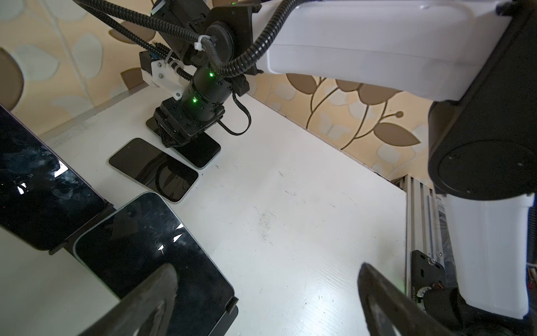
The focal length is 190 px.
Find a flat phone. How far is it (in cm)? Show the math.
Pixel: (154, 169)
Edges: (120, 149), (188, 189)
Apparent size = sqrt((188 - 120)^2 + (189 - 149)^2) = 79 px
True size: about 14.7 cm
Depth = focal length * true size / apparent size = 190 * 14.7 / 79 = 35.4 cm
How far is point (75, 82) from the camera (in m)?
0.362
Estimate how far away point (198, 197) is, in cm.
35.2
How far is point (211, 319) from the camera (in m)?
0.195
